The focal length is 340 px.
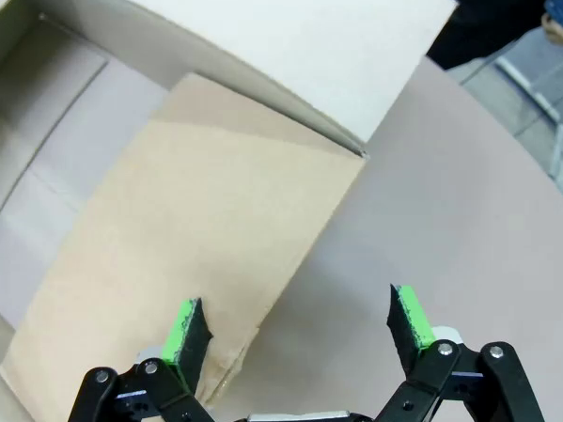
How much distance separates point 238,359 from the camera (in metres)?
0.152

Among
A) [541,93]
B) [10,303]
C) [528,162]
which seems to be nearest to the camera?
[10,303]

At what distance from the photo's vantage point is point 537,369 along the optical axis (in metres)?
0.274

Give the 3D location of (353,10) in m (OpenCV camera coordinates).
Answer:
(0.040, -0.111, 0.164)

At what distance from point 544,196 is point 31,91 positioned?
54.0 centimetres

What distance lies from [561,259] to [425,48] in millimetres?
309

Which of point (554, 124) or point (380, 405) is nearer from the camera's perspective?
point (380, 405)

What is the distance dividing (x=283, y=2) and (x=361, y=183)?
0.159 m

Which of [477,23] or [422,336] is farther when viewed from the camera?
[477,23]

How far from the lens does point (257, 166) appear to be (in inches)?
6.65

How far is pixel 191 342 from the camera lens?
0.124 meters

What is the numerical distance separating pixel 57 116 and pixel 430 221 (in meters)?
0.340

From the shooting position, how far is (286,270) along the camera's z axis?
157mm

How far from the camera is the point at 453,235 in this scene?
0.281 meters

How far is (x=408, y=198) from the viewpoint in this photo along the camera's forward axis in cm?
28.0

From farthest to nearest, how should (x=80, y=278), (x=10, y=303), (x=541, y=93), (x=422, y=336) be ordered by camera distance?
1. (x=541, y=93)
2. (x=10, y=303)
3. (x=80, y=278)
4. (x=422, y=336)

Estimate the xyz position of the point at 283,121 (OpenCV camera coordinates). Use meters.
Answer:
(0.001, -0.047, 0.175)

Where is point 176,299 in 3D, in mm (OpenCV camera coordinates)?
(-50, 42, 154)

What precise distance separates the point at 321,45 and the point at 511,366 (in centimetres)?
16.5

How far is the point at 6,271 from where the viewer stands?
22.5 centimetres

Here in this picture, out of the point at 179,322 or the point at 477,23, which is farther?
the point at 477,23

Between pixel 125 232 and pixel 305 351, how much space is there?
0.165m

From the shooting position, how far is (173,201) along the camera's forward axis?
167mm
